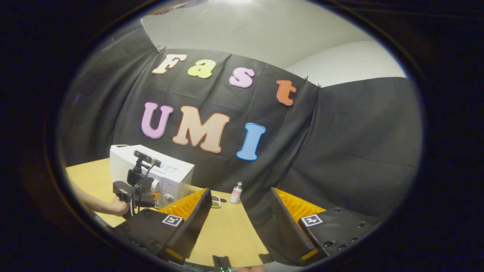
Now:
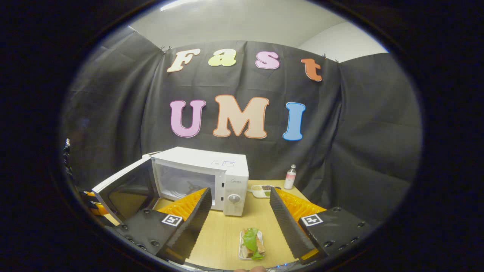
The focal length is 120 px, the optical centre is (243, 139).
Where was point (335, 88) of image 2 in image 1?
[306, 114]
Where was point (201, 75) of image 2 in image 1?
[178, 82]
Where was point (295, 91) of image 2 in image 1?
[259, 113]
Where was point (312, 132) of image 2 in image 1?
[269, 155]
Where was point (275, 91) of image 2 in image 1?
[239, 110]
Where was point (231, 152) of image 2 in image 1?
[182, 159]
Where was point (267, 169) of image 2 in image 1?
[217, 181]
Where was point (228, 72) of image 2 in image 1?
[201, 84]
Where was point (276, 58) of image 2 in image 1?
[252, 76]
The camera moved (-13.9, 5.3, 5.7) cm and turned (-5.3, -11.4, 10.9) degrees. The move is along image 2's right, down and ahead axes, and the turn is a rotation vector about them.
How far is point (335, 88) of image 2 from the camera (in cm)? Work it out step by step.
Match in image 1: (306, 114)
Lens distortion: too large to triangulate
Depth ≈ 70.6 cm
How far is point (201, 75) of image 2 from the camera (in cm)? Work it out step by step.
Match in image 1: (178, 82)
Lens distortion: too large to triangulate
Depth ≈ 72.0 cm
